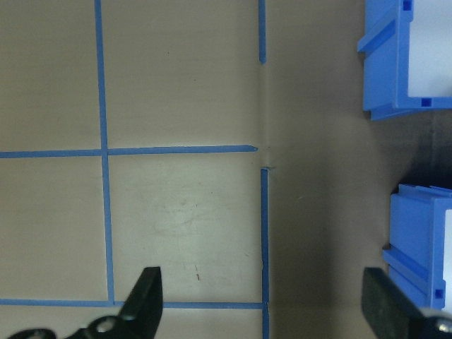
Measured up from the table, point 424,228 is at 97 millimeters.
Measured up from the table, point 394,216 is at 17 millimeters.
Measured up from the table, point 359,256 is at 0 millimeters.
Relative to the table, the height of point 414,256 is 72 millimeters.
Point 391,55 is 94 millimeters above the table.
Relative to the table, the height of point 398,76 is 126 millimeters.
